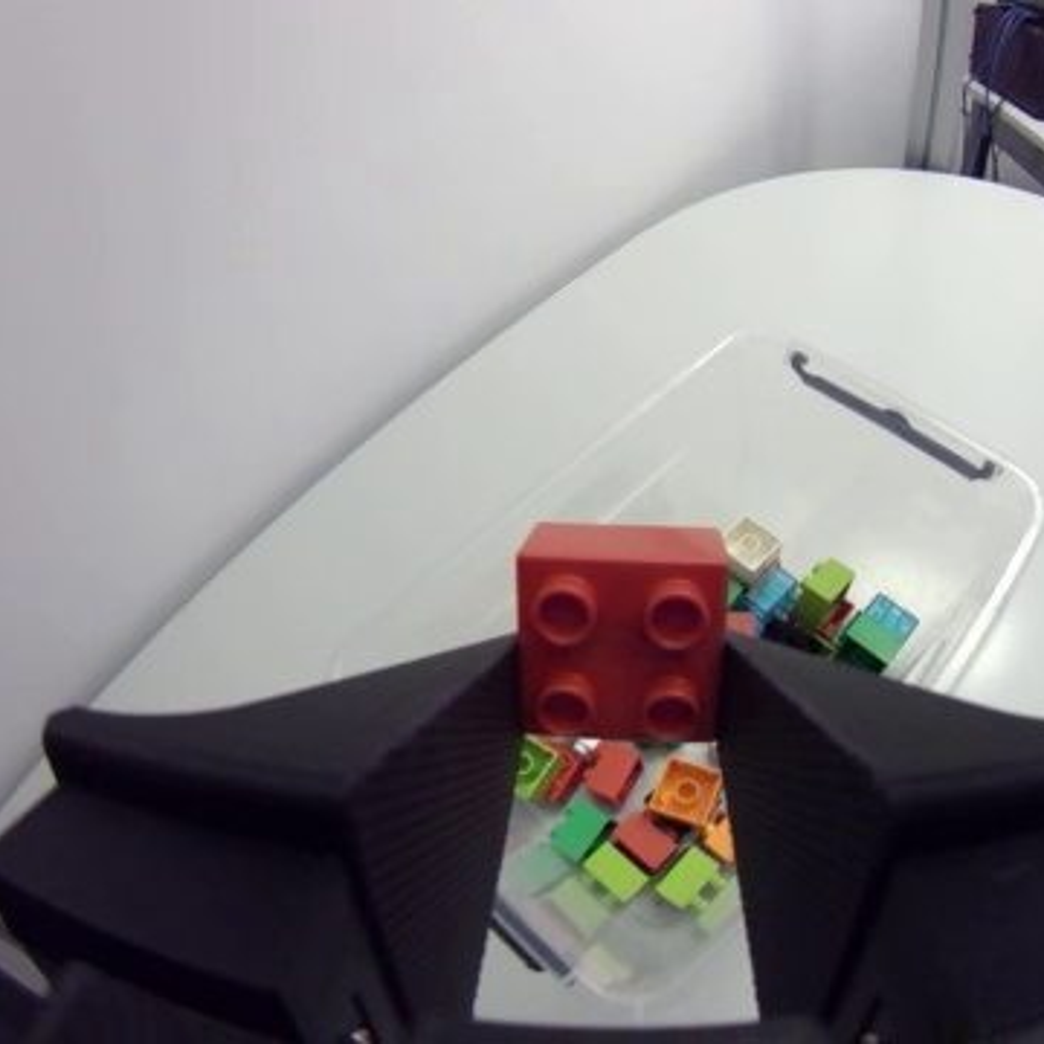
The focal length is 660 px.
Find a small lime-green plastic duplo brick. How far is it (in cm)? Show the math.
Location: (827, 584)
Edge pixels: (799, 621), (841, 562)
Apparent span = sqrt((841 - 799)**2 + (621 - 562)**2) = 72 px
Real span ~ 4.3 cm
Depth = focal length * real span / apparent span = 660 * 4.3 / 72 = 39.4 cm
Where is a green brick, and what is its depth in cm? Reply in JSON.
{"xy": [685, 880], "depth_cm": 29.1}
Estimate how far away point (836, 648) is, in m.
0.366
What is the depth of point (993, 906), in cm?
3.4
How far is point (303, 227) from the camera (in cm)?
44.0
